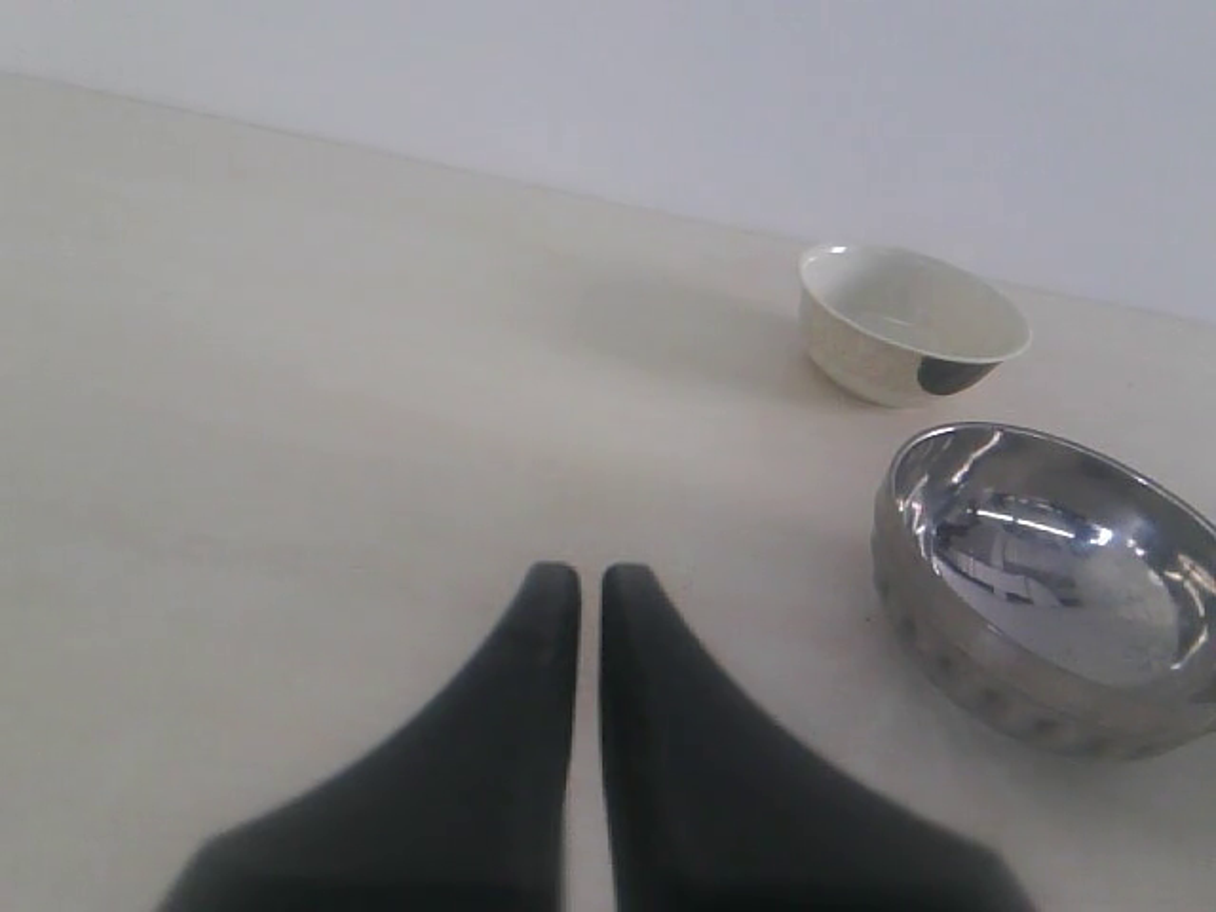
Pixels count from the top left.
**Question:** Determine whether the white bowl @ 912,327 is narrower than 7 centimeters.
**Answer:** no

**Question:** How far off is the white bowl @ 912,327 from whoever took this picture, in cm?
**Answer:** 54.1

